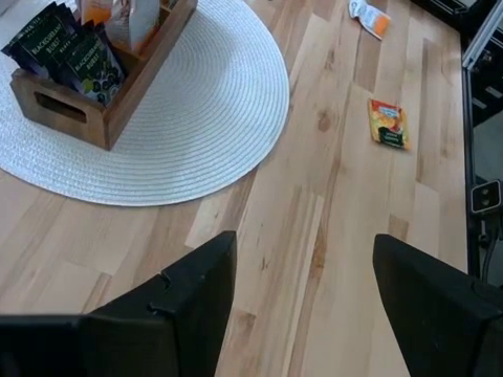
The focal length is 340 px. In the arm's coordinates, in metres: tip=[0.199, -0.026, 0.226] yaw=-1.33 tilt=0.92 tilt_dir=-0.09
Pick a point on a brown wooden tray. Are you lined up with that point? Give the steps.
Brown wooden tray: pixel (55, 106)
Going straight down, the gripper lands at: (191, 330)
Gap right in the picture ≈ -0.145 m
Gap up in the picture ≈ 0.164 m
Picture right, in the arm's axes = (cos(yaw), sin(yaw)) = (cos(-1.33), sin(-1.33)) = (0.238, -0.971)
Picture up, in the arm's axes = (-sin(yaw), cos(yaw)) = (0.971, 0.238)
Move = gap right · picture right + gap up · picture up = -0.145 · (0.238, -0.971) + 0.164 · (0.971, 0.238) = (0.125, 0.180) m
New position = tip + move = (0.199, -0.026) + (0.125, 0.180) = (0.324, 0.154) m
Distance to move = √(0.125² + 0.180²) = 0.219 m
Lined up (within 0.02 m)? 0.219 ≥ 0.02, so no
